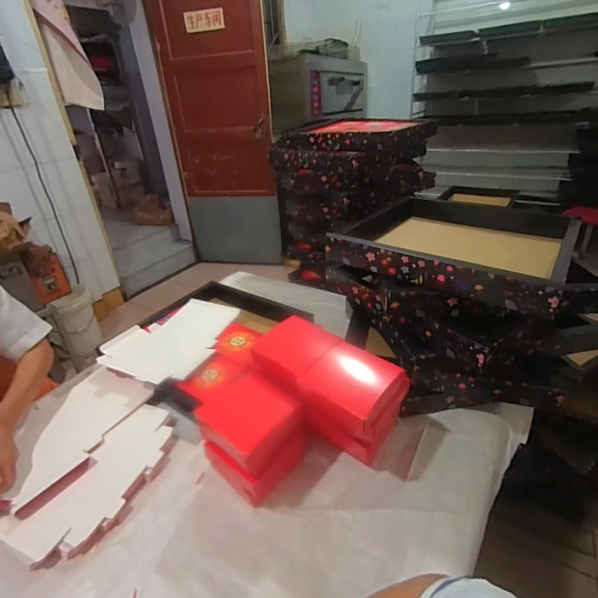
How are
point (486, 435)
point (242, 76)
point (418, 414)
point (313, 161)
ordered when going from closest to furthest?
point (486, 435)
point (418, 414)
point (313, 161)
point (242, 76)

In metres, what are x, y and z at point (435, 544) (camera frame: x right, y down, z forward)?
(0.201, 0.359, 0.528)

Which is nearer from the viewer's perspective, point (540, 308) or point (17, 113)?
point (540, 308)

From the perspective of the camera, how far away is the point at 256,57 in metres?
2.085

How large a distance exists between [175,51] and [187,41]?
10.0 cm

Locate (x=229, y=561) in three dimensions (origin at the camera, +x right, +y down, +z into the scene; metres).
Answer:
(-0.105, 0.395, 0.544)

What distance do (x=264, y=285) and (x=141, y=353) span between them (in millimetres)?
470

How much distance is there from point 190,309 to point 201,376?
321mm

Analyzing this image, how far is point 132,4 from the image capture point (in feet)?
6.783

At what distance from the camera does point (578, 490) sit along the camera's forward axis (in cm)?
107.4

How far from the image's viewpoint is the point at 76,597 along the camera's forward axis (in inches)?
20.38

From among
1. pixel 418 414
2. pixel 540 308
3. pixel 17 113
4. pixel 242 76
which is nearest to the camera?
pixel 540 308

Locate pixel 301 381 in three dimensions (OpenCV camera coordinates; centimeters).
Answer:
(0.4, 13.7, 59.1)

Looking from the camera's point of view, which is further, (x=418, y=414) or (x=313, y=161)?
(x=313, y=161)

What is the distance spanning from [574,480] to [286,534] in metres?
1.018

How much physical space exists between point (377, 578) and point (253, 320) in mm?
756

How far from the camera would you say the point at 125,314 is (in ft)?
8.524

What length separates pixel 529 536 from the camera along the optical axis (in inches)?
43.97

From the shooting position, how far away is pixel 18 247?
1.502m

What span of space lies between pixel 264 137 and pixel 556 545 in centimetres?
247.5

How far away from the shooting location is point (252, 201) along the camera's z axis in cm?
268.2

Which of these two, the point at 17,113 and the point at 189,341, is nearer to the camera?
the point at 189,341

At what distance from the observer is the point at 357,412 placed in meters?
0.532
